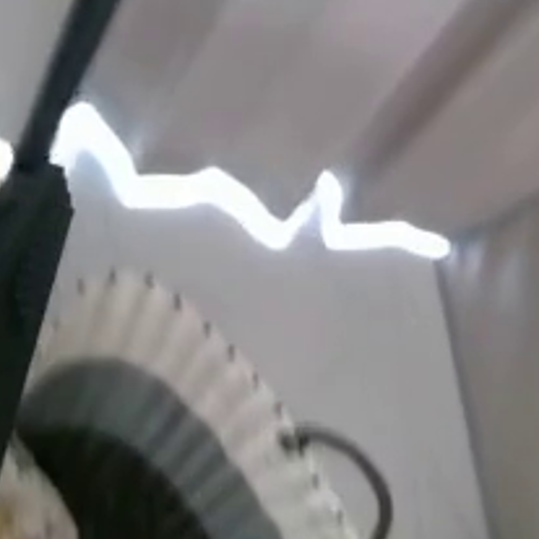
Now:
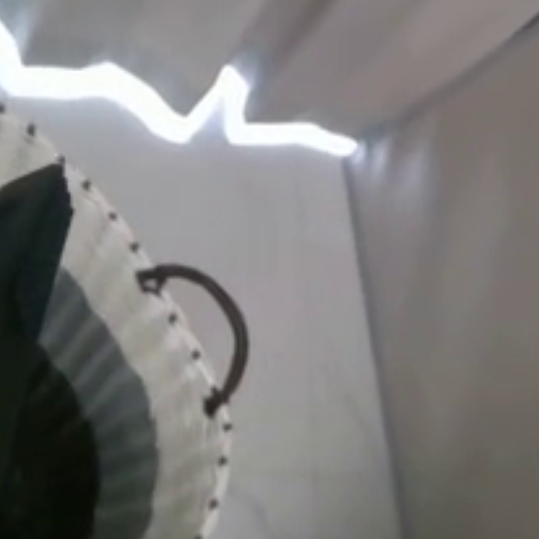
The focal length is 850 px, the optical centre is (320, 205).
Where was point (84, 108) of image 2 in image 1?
[191, 216]
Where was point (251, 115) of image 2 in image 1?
[346, 218]
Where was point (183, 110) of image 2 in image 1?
[282, 215]
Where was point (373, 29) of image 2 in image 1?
[475, 146]
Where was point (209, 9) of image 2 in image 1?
[319, 133]
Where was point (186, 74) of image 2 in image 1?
[286, 180]
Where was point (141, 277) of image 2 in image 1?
[283, 437]
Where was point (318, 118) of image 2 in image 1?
[411, 218]
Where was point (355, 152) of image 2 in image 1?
[448, 254]
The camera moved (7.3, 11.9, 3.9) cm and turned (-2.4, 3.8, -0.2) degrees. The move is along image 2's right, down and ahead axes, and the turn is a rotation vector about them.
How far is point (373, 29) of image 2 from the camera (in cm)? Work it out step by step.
Same point in image 1: (475, 146)
Lens distortion: small
Corrected for the turn = (475, 146) rotated by (2.4, -3.8, 0.2) degrees = (418, 111)
Shift in y = 111 - 29 = 82 px
Pixels from centre = 111 - 205 = -94 px
Depth = (focal length * move down - pixels from centre * move ahead) / shift = (850 * 11.9 - (-94) * 3.9) / 82 = (10115 - (-366.6)) / 82 = 10481.6 / 82 = 127.8 cm
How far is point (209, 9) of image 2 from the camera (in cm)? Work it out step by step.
Same point in image 1: (319, 133)
Lens distortion: small
Corrected for the turn = (319, 133) rotated by (2.4, -3.8, 0.2) degrees = (263, 97)
Shift in y = 97 - 9 = 88 px
Pixels from centre = 97 - 205 = -108 px
Depth = (focal length * move down - pixels from centre * move ahead) / shift = (850 * 11.9 - (-108) * 3.9) / 88 = (10115 - (-421.2)) / 88 = 10536.2 / 88 = 119.7 cm
